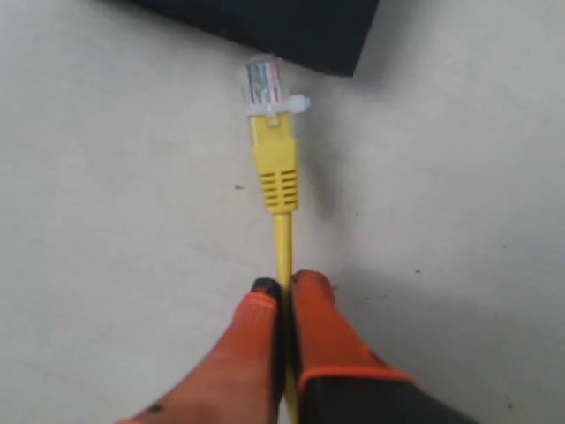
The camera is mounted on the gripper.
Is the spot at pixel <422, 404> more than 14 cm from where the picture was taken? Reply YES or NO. NO
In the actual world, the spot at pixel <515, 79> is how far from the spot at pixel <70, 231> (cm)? ~14.9 cm
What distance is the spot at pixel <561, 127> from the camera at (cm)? ~14.8 cm
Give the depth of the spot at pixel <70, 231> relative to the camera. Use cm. ~13.7 cm
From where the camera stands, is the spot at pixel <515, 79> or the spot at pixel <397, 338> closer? the spot at pixel <515, 79>
